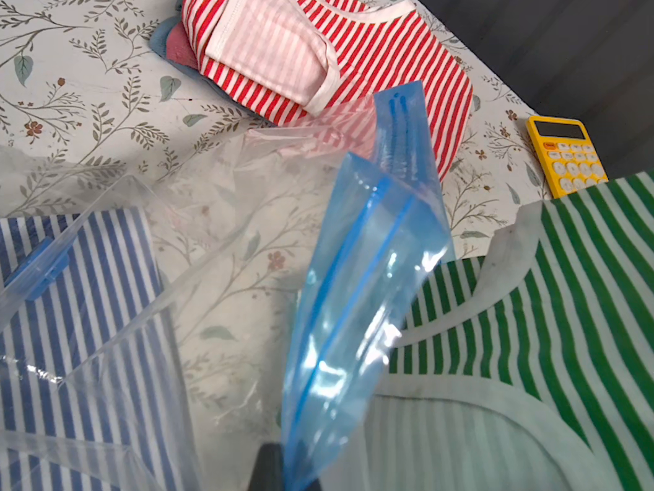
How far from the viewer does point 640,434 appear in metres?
0.16

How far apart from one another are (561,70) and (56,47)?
0.58 meters

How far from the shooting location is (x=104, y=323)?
0.26 meters

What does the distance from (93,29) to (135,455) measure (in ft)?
1.12

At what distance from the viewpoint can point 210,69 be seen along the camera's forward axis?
33.3cm

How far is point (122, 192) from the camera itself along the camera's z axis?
302 millimetres

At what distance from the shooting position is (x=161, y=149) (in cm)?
33.5

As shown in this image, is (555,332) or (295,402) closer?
(295,402)

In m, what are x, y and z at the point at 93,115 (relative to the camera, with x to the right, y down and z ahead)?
(-0.195, -0.102, 0.324)

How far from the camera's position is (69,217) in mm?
277

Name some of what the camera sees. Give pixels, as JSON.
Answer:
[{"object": "blue zip strip", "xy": [355, 309]}]

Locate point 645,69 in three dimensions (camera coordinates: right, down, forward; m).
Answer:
(0.353, -0.187, 0.503)

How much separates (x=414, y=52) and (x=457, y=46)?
161 millimetres

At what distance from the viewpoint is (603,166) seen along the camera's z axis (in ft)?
1.90

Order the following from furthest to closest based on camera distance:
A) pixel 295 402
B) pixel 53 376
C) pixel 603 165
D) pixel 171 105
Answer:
pixel 603 165
pixel 171 105
pixel 53 376
pixel 295 402

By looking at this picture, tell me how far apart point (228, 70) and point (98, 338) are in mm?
218

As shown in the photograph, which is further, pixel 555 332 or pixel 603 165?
pixel 603 165

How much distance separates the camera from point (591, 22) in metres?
0.51
